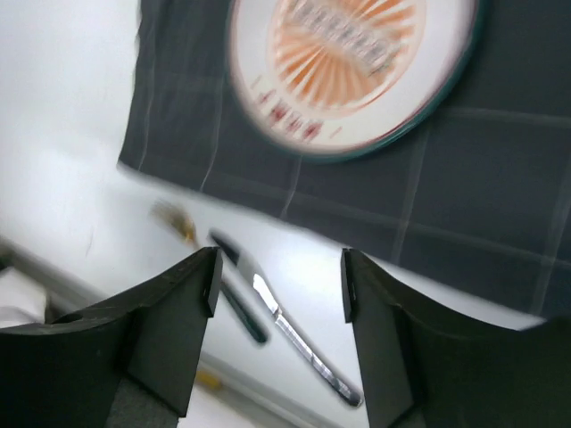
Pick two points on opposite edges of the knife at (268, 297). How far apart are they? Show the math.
Actual span ≈ 21.6 cm
Opposite edges: (217, 231), (355, 407)
Apparent span = √((355 − 217)² + (407 − 231)²) = 224 px
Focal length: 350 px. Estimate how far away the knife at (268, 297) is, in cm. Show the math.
Distance = focal length × actual span / apparent span = 350 × 21.6 / 224 = 33.8 cm
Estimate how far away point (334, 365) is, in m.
0.324
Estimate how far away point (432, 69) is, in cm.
24.0
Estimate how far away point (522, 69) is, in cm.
22.3
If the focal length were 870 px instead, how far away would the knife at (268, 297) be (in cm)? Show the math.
Distance = focal length × actual span / apparent span = 870 × 21.6 / 224 = 83.9 cm
